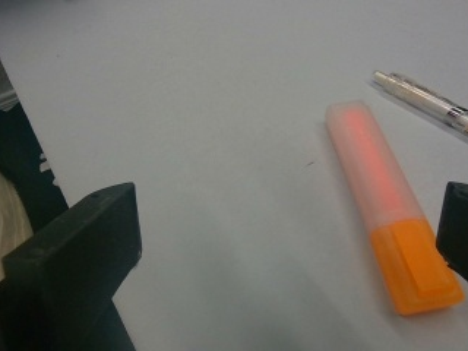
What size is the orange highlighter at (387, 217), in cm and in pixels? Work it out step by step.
True span ≈ 11.5 cm
Edges: (332, 107), (433, 310)
Apparent span = √((433 - 332)² + (310 - 107)²) = 227 px
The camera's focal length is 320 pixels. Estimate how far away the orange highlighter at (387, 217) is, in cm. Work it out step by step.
Distance from the camera = focal length · true span / apparent span = 320 · 11.5 / 227 = 16.2 cm
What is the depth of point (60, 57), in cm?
25.4
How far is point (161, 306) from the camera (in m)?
0.14
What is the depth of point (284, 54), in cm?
23.8
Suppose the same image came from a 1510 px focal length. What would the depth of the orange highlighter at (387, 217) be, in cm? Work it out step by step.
Distance from the camera = focal length · true span / apparent span = 1510 · 11.5 / 227 = 76.5 cm
